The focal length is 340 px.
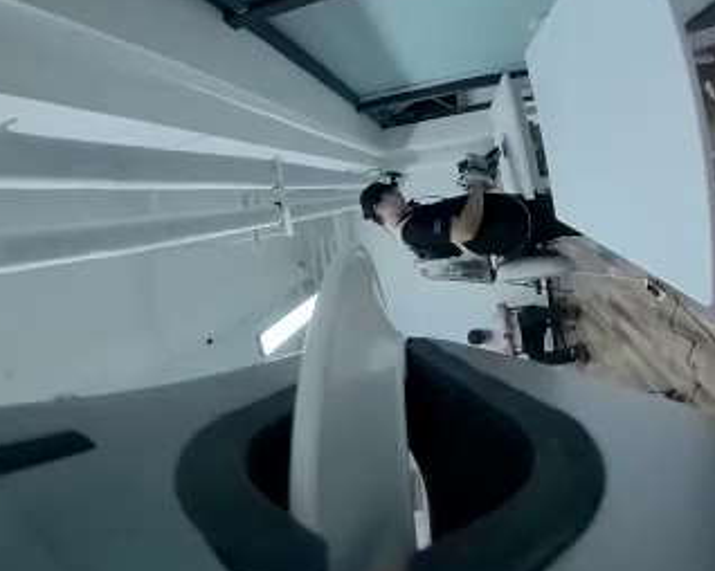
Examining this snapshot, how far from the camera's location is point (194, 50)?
0.848 meters

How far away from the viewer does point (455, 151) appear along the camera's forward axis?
3602mm

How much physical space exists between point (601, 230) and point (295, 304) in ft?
12.817

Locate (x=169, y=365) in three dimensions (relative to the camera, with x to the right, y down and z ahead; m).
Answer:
(-1.431, 0.665, 2.595)

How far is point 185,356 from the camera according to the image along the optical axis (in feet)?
9.021

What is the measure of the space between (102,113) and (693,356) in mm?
2684

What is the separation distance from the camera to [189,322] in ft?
9.188

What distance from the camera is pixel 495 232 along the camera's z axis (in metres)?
1.580

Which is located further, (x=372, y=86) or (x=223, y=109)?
(x=372, y=86)

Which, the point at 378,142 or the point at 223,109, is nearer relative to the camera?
the point at 223,109

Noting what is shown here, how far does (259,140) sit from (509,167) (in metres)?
1.364

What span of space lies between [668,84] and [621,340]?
2704mm

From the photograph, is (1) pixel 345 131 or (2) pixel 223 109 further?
(1) pixel 345 131

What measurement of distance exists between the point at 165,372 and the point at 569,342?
3964 mm

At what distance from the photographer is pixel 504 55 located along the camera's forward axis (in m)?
1.739

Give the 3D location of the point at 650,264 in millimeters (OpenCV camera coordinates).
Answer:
(513, -4, 484)

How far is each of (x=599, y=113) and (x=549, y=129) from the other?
38.2 centimetres

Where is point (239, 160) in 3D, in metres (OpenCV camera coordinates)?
(-0.546, -0.536, 1.438)

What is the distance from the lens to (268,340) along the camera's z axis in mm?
3001

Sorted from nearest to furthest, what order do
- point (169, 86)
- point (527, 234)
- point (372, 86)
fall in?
1. point (169, 86)
2. point (527, 234)
3. point (372, 86)

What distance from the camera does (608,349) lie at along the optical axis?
2.651 metres

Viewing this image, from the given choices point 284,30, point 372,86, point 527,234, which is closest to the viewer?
point 284,30

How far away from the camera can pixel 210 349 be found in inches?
118.94
